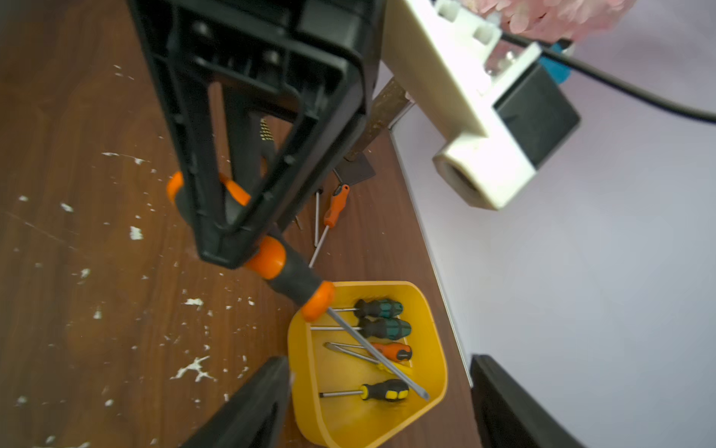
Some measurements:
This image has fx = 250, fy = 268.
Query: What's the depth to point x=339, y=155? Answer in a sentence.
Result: It's roughly 0.118 metres from the lens.
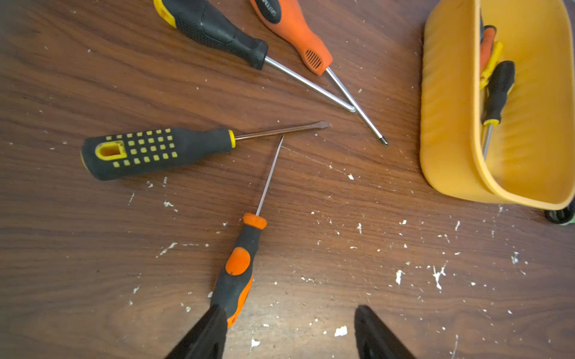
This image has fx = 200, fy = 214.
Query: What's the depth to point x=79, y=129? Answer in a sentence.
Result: It's roughly 0.143 metres from the lens.
